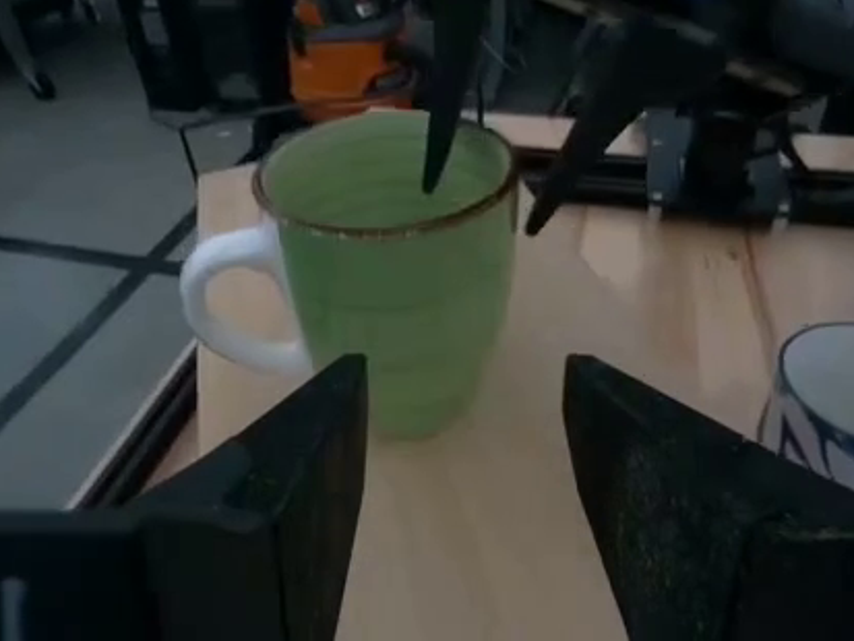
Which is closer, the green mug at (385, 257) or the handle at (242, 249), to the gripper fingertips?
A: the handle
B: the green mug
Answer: B
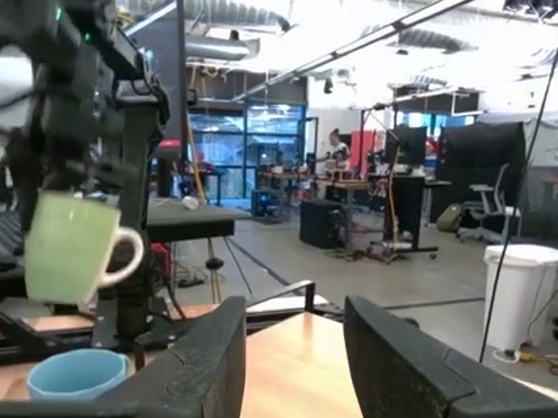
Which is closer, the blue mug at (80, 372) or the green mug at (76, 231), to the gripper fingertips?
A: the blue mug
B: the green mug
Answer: B
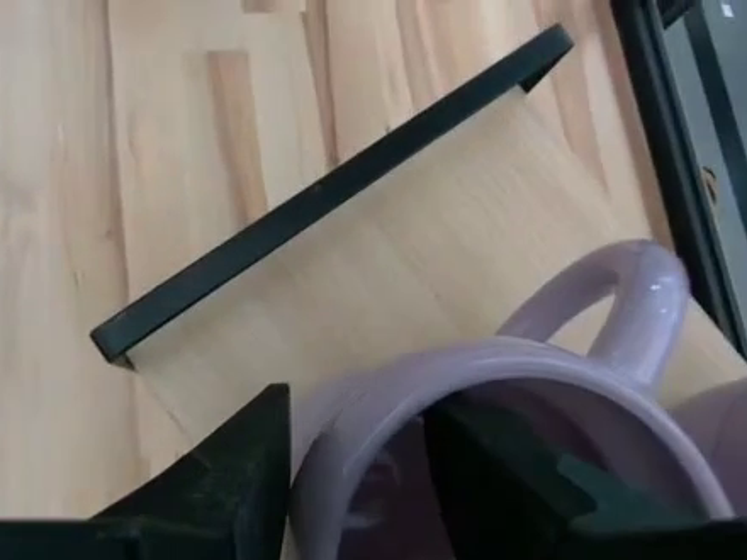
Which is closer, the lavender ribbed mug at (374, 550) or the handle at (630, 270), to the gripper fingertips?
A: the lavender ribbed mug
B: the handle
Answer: A
